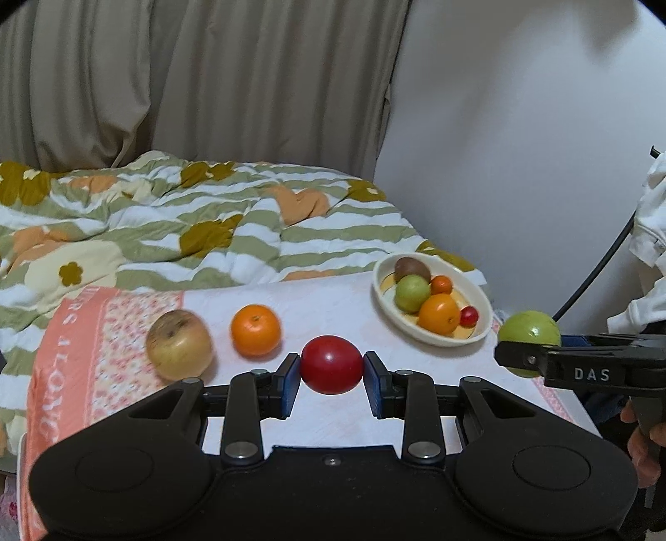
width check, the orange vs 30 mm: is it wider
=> yes
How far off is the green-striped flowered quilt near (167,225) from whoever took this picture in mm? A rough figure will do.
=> around 760 mm
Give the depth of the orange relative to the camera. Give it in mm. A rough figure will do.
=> around 317 mm
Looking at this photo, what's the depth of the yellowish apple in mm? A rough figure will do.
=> around 258 mm
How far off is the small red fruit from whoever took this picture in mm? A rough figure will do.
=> around 141 mm
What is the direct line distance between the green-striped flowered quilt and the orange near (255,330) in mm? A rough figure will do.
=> around 622 mm
